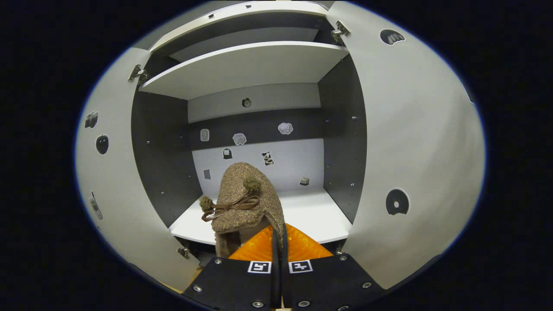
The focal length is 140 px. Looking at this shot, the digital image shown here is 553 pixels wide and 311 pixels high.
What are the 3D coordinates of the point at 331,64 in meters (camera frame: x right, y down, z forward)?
(0.153, -0.301, 0.278)

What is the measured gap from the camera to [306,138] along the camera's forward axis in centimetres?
48.7

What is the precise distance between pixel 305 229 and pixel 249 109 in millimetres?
466

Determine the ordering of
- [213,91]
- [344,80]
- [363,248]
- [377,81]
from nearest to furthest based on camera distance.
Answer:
[377,81] → [363,248] → [344,80] → [213,91]

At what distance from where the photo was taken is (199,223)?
0.331 meters

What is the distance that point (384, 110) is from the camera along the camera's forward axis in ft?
0.444

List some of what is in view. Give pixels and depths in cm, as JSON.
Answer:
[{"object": "cabinet", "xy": [242, 69], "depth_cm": 29.6}]

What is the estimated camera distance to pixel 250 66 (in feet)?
0.939

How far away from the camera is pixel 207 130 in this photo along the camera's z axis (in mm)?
474

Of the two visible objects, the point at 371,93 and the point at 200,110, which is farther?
the point at 200,110

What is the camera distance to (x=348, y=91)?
0.237 m

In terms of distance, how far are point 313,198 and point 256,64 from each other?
51.0cm

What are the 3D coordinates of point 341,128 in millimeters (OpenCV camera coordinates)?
(164, -87, 317)

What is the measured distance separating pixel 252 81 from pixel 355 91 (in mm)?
342

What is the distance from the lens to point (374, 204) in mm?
175

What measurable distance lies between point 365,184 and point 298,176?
1.067ft

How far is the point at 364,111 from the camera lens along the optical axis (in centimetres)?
19.9

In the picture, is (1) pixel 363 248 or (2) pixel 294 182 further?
(2) pixel 294 182
